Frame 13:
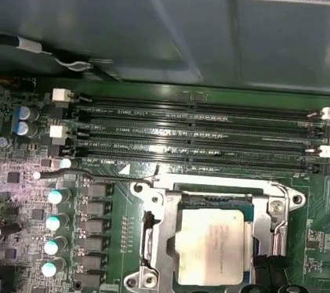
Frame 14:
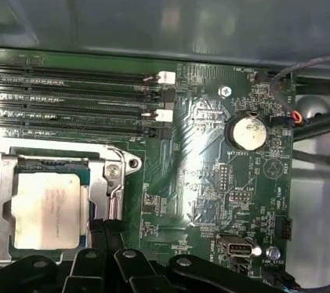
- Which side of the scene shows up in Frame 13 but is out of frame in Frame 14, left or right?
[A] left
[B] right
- A
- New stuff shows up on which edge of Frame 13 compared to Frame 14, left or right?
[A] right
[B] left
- B
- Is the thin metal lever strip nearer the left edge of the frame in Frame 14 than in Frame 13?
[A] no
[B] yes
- B
